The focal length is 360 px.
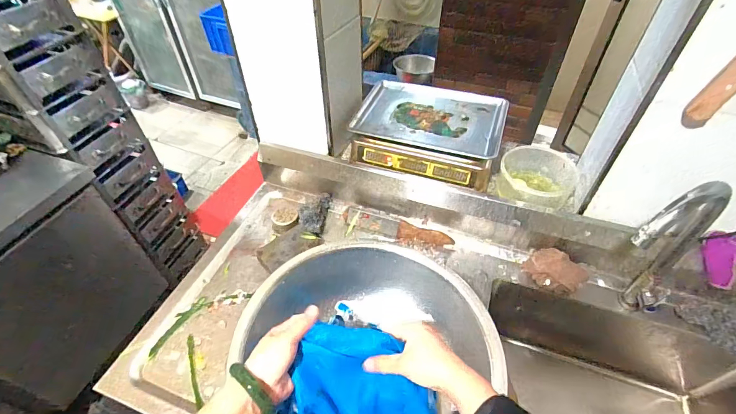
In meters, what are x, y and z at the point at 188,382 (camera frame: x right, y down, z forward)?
(-0.319, 0.312, 0.641)

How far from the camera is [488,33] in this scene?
151.0 cm

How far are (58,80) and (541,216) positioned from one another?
130.7 cm

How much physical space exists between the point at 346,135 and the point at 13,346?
1.071m

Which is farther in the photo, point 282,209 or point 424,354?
point 282,209

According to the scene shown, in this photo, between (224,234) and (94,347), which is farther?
(94,347)

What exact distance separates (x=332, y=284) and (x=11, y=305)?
927 mm

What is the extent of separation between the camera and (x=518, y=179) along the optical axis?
0.843 metres

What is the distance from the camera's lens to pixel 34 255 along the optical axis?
97.6 centimetres

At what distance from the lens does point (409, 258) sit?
63.4cm

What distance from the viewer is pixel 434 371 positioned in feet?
1.420

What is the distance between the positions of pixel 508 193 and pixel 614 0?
1.406 m

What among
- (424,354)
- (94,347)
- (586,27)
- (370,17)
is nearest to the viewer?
(424,354)

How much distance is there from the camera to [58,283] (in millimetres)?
1053

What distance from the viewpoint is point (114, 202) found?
1262 mm

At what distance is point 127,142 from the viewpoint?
4.119 feet

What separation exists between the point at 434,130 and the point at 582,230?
0.370 m

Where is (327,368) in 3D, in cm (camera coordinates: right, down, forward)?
(-5.1, 20.4, 45.5)

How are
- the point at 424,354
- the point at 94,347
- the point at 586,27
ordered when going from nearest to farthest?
the point at 424,354 → the point at 94,347 → the point at 586,27

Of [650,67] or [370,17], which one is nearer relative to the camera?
[650,67]

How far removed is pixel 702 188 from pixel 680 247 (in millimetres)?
166

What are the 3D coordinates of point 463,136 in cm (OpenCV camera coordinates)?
(21.4, -15.8, 80.7)

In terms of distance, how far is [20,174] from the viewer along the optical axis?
1018 millimetres
